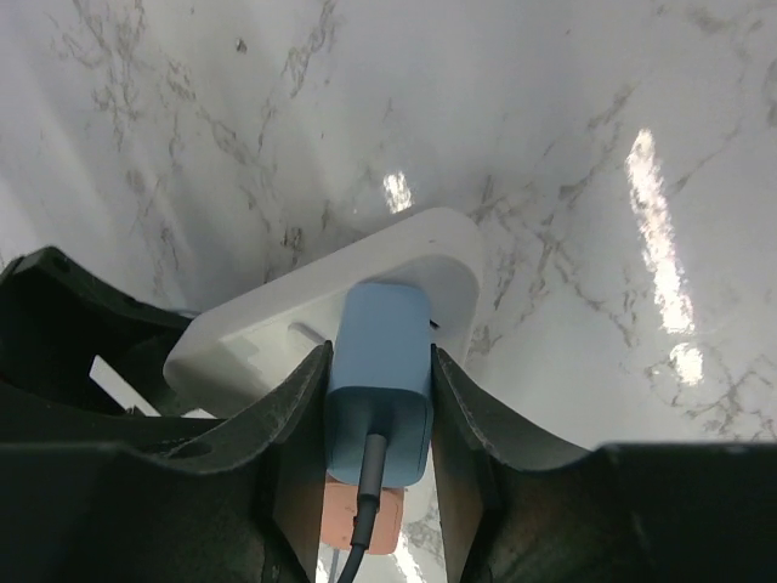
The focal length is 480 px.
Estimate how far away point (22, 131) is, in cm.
26.4
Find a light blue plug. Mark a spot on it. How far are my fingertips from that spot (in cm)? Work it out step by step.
Where the fingertips would meet: pixel (380, 359), depth ≈ 14.9 cm
Light blue plug: pixel (379, 394), depth ≈ 11.9 cm
Forward = object depth - fingertip depth = 11.9 - 14.9 = -3.0 cm
Right of the fingertips ≈ 0.0 cm
Down from the fingertips ≈ 0.5 cm
Total distance = √(forward² + right² + down²) = √((-3.0)² + 0.0² + 0.5²) = 3.0 cm
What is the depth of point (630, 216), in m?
0.17
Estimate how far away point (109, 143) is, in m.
0.24
